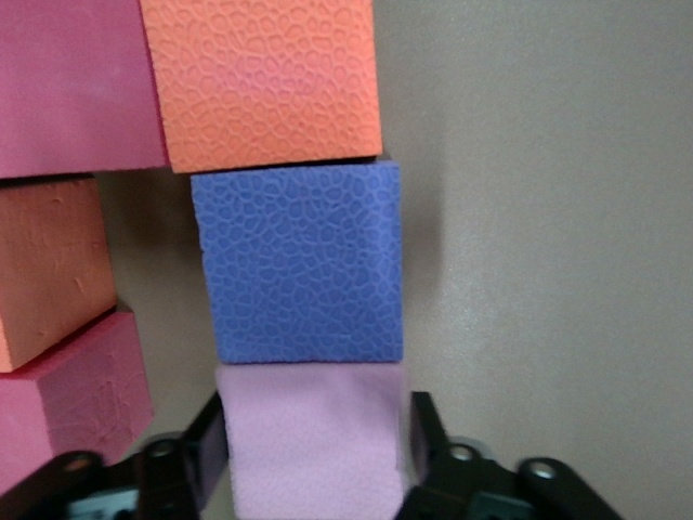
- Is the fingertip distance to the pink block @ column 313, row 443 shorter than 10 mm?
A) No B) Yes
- A) No
